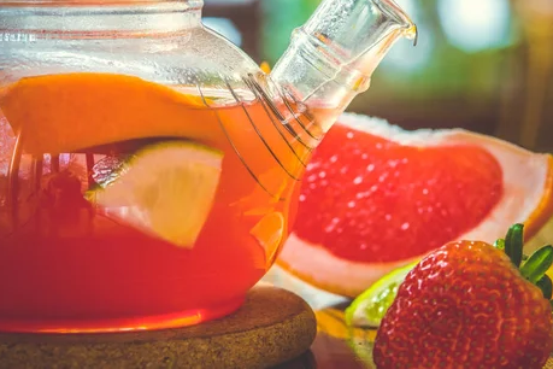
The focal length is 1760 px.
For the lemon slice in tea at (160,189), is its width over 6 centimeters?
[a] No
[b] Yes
[a] No
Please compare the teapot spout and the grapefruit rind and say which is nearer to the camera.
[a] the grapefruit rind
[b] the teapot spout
[b] the teapot spout
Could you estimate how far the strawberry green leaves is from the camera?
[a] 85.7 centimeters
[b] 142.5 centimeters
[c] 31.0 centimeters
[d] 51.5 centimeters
[d] 51.5 centimeters
